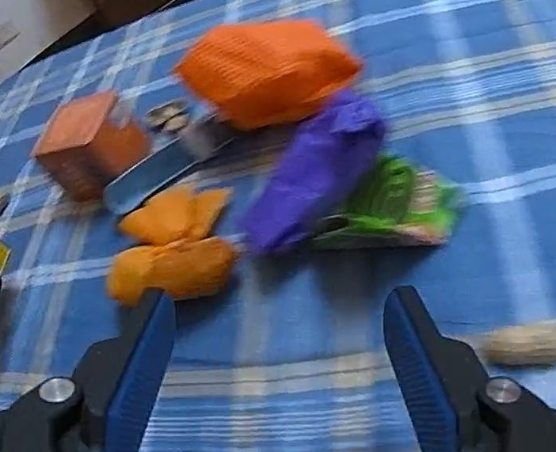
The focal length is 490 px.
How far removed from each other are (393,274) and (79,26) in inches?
80.37

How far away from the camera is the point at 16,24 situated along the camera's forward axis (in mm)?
1656

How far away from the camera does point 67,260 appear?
258 millimetres

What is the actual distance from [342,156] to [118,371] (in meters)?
0.129

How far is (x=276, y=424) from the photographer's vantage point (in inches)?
6.54

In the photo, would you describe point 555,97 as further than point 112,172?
No

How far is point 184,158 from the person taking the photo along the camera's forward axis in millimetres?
261

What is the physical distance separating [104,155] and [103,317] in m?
0.088

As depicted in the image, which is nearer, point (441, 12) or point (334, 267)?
point (334, 267)

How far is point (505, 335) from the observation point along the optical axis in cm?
14.8

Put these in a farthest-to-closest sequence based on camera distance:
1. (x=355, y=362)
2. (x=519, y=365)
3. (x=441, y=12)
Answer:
(x=441, y=12), (x=355, y=362), (x=519, y=365)

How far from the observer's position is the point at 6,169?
35.0 centimetres

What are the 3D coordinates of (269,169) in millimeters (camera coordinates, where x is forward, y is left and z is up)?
(243, 4, 28)

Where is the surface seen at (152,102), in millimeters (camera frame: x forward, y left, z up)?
(322, 87, 85)

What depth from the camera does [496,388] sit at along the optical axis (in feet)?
0.257

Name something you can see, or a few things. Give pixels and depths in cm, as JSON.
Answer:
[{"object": "green packet", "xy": [394, 199], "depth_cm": 19.5}, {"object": "orange wrapper", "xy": [173, 250], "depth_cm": 19.9}, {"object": "purple bag", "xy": [323, 163], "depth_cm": 19.0}, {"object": "peanut", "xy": [525, 347], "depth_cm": 14.2}]

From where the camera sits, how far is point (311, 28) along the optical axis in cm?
24.2

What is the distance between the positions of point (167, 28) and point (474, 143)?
29.1 cm
